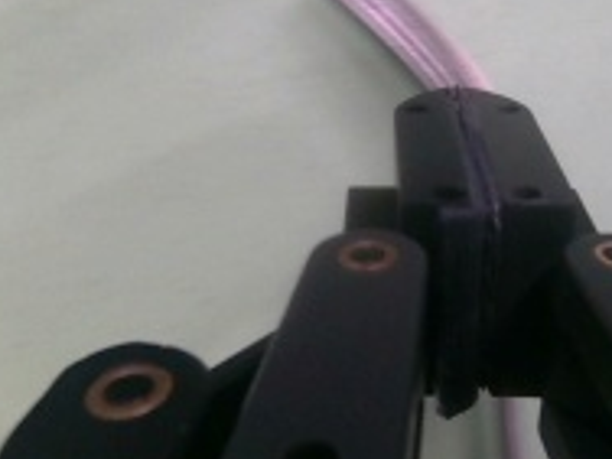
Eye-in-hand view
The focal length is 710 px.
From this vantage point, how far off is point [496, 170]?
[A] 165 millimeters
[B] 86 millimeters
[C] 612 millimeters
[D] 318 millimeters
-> [B] 86 millimeters
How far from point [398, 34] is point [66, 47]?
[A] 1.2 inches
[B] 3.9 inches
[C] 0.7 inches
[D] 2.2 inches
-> [D] 2.2 inches
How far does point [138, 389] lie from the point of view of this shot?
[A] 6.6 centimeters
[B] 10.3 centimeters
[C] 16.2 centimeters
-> [A] 6.6 centimeters
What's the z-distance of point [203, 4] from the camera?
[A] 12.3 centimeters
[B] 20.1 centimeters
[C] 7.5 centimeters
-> [A] 12.3 centimeters
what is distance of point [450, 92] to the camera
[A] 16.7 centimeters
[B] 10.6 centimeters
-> [B] 10.6 centimeters
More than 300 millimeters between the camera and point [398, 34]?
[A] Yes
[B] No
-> [B] No
